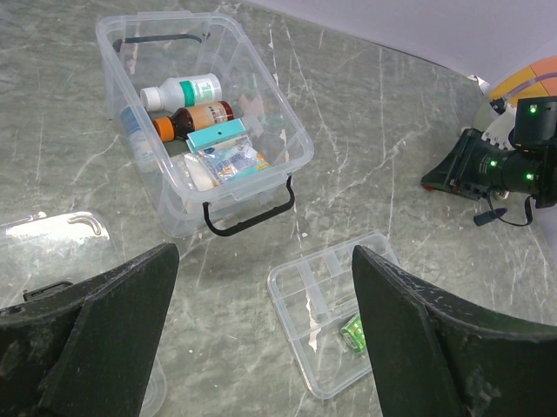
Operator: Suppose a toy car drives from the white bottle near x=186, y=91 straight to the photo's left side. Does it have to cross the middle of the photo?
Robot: No.
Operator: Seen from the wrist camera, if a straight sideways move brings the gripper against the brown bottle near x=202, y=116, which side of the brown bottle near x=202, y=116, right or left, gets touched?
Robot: Right.
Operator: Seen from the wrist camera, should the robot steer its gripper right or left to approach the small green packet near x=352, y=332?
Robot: Right.
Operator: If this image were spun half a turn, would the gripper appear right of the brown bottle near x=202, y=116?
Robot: No.
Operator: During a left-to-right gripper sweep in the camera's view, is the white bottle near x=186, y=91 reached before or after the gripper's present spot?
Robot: Before.
